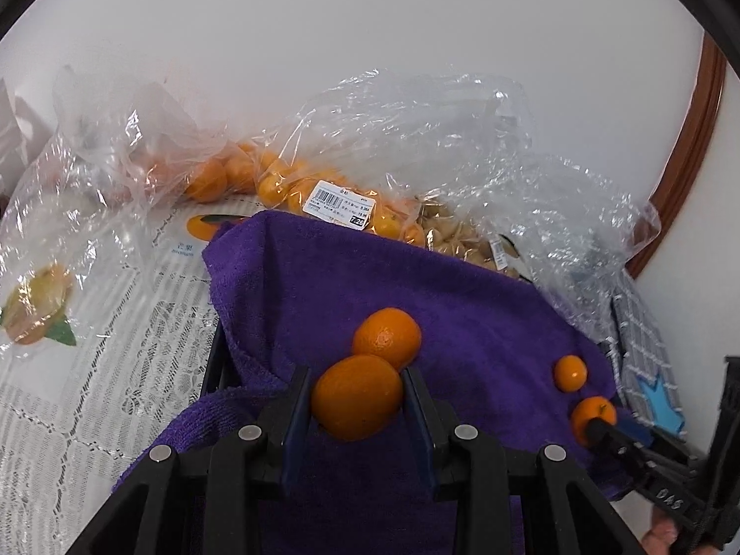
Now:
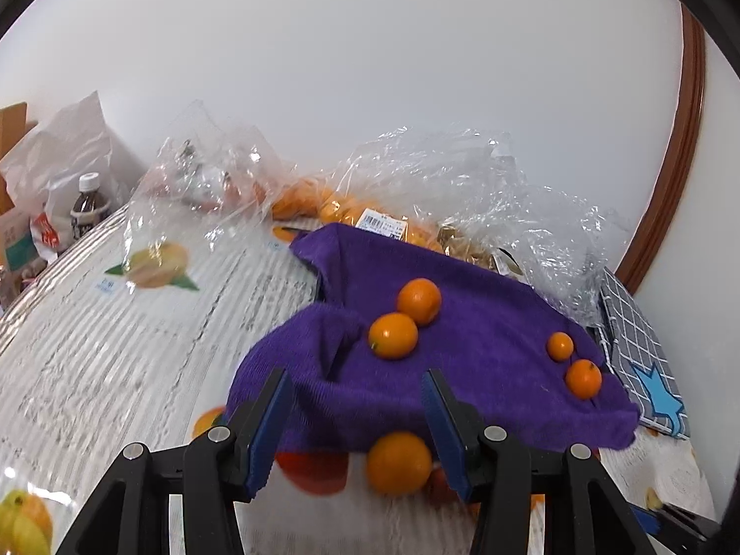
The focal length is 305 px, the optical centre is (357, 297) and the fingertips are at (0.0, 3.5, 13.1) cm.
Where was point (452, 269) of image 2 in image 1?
[437, 269]
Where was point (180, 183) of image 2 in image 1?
[71, 175]
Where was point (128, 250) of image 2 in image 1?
out of view
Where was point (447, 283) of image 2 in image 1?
[429, 287]
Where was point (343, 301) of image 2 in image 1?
[266, 347]
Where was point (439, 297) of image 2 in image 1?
[416, 336]
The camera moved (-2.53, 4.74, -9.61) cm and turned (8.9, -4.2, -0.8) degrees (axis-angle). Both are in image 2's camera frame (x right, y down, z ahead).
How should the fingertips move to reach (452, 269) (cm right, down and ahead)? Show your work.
Same point in image 1: (437, 269)
Lens distortion: small
With the camera's turn undone = (437, 269) rotated by (-8.9, 4.2, 0.8) degrees = (461, 318)
Disparity in y = 318 - 269 = 49 px
Pixels from centre = 318 - 297 = 21 px
Depth = (focal length × move down - pixels from centre × move ahead) / disparity = (305 × 4.74 - 21 × (-9.61)) / 49 = (1445.7 - (-201.81)) / 49 = 1647.51 / 49 = 33.6 cm
Right of the camera ≈ 11.0 cm
Down from the camera ≈ -3.2 cm
From the fingertips = (right, down, depth) - fingertips = (11.0, -3.2, 33.6) - (0.0, 3.5, 13.1) = (11.0, -6.7, 20.5) cm
Between the fingers? no
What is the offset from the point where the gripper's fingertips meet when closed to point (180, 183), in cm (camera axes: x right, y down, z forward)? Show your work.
Same point in image 1: (71, 175)
Lens distortion: too large to triangulate
Depth by eye ≈ 24.2 cm
Right of the camera ≈ -17.0 cm
Down from the camera ≈ -10.9 cm
From the fingertips = (right, down, depth) - fingertips = (-17.0, -10.9, 24.2) - (0.0, 3.5, 13.1) = (-17.0, -14.4, 11.1) cm
Between the fingers? no
